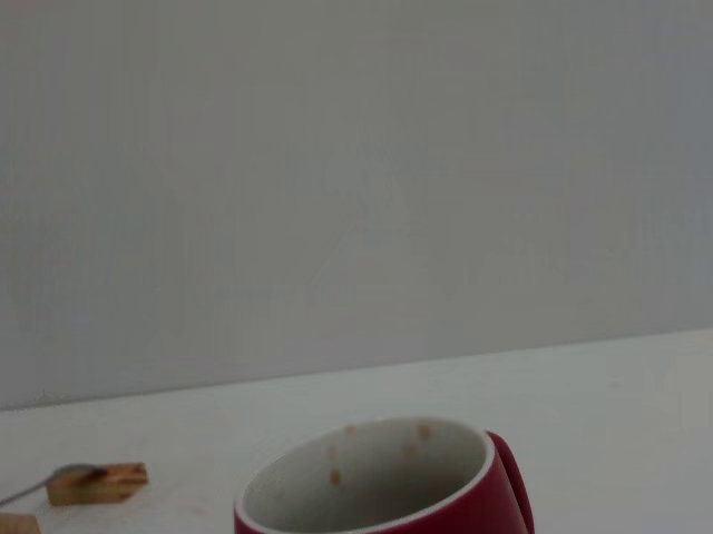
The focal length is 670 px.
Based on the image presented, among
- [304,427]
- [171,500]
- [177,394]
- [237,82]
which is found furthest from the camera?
[177,394]

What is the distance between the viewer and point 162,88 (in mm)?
576

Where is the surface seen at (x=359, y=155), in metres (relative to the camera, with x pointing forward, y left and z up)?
(0.570, 0.004, 0.096)

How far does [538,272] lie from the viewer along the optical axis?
0.572m

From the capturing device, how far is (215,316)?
24.48 inches

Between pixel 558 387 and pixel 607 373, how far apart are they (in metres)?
0.041

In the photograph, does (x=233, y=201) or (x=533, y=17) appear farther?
(x=233, y=201)

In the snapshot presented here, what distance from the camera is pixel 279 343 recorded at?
0.621m

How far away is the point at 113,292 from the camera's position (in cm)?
62.9

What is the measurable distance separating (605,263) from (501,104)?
15.6 centimetres

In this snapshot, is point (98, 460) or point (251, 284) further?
point (251, 284)

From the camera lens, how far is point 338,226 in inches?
23.13

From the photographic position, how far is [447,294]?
589 mm

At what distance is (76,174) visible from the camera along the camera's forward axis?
604 millimetres

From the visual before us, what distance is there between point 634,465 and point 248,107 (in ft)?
1.311

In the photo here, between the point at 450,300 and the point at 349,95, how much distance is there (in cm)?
19.6

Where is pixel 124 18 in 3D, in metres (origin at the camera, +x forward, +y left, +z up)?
(0.565, 0.199, 0.208)

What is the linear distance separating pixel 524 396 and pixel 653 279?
15.8cm

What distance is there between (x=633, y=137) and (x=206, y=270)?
0.376 metres

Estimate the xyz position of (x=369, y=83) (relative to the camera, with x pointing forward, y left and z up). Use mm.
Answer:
(554, -4, 152)

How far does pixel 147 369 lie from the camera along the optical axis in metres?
0.644

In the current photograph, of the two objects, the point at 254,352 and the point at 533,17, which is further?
the point at 254,352

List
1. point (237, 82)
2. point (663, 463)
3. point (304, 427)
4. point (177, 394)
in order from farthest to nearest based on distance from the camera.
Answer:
point (177, 394)
point (237, 82)
point (304, 427)
point (663, 463)
